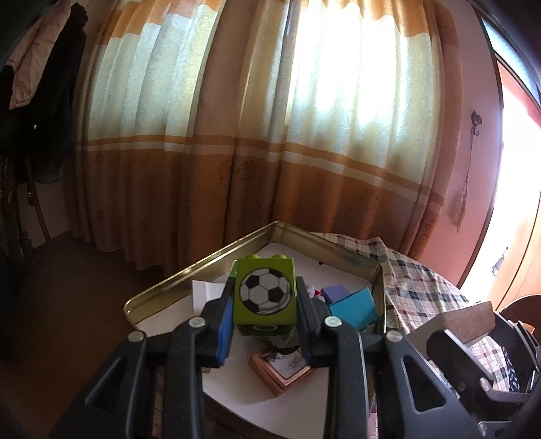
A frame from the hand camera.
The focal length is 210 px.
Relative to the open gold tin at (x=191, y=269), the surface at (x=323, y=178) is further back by 0.46 metres.
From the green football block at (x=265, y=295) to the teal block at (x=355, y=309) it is 0.13 metres.
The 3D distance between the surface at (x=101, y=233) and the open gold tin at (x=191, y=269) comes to 1.26 metres.
